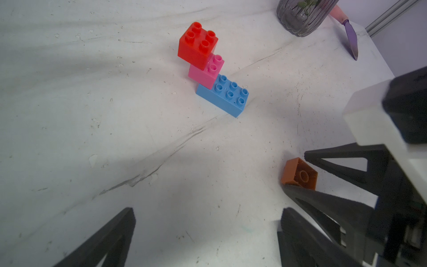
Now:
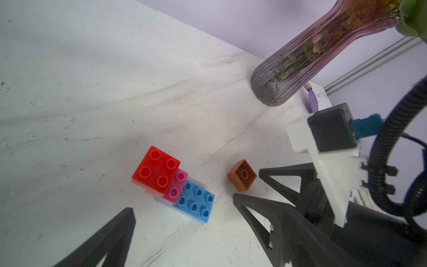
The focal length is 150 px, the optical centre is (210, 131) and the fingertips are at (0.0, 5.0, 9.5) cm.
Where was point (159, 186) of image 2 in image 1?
[202, 46]
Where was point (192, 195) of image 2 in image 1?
[228, 87]
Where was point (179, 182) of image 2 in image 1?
[217, 62]
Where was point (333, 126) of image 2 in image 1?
out of view
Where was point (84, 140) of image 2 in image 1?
[132, 42]
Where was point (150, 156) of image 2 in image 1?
[194, 25]
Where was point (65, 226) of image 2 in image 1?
[127, 96]
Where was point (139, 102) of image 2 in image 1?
[172, 20]
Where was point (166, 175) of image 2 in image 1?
[208, 41]
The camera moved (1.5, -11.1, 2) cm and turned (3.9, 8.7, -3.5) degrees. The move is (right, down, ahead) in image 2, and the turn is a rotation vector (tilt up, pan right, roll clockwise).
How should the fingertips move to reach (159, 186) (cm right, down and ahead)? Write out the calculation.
Same point in image 1: (202, 46)
Lens distortion: small, but non-square pixels can throw off triangulation
Depth by eye ≈ 12.6 cm
Right of the camera ≈ -4.3 cm
Down from the camera ≈ 4.3 cm
Offset = (right, down, depth) − fingertips = (-4.3, 4.3, 12.6) − (0.0, 5.0, 9.5) = (-4.3, -0.7, 3.1) cm
Would closing now pinch that exact spot? no
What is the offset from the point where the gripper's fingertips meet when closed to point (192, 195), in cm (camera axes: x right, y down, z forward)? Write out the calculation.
Same point in image 1: (228, 87)
Lens distortion: small, but non-square pixels can throw off triangulation
Depth by eye ≈ 18.0 cm
Right of the camera ≈ -2.1 cm
Down from the camera ≈ 7.1 cm
Offset = (right, down, depth) − fingertips = (-2.1, 7.1, 18.0) − (0.0, 5.0, 9.5) = (-2.1, 2.1, 8.5) cm
Would closing now pinch that exact spot? no
